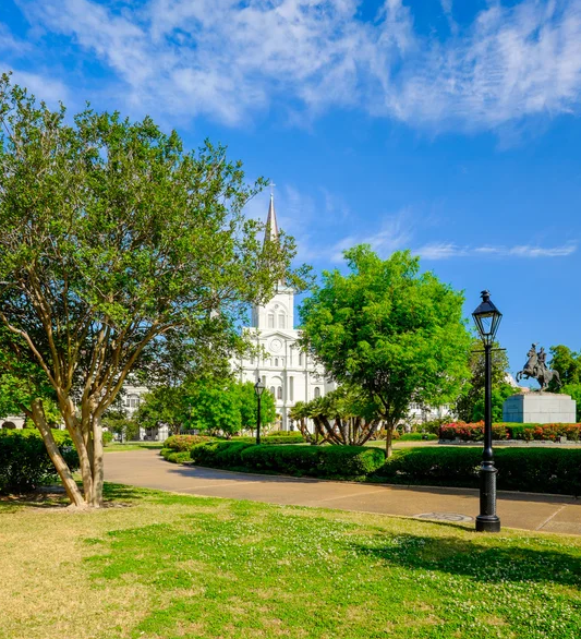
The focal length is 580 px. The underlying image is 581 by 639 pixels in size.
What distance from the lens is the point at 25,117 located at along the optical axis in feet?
40.4

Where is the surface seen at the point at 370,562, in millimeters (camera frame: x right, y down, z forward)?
(1129, 3439, 8275)

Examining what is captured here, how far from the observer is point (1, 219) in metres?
11.8

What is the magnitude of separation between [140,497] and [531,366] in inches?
1200

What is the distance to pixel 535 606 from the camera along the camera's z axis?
6.30 m

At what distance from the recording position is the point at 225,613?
619 centimetres

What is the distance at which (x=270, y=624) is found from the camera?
5926 millimetres

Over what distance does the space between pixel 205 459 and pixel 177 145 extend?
64.1ft

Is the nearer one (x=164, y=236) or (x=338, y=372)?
(x=164, y=236)

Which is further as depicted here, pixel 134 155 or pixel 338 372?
pixel 338 372

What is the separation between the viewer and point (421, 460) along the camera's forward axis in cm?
1941

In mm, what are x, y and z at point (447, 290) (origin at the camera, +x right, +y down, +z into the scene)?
(6305, -1161, 23384)

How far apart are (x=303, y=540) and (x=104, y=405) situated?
6.41m

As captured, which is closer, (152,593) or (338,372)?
(152,593)

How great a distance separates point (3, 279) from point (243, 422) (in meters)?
57.9

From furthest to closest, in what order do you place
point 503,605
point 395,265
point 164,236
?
point 395,265 → point 164,236 → point 503,605

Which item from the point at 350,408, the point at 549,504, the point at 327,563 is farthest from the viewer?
the point at 350,408

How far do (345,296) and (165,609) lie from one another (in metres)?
16.3

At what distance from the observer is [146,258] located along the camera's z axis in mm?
11949

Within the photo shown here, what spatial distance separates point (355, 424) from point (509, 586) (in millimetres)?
24047

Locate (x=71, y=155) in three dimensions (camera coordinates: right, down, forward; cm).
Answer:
(-475, -356, 1263)

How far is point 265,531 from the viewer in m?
10.7

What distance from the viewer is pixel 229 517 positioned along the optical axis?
12512 millimetres
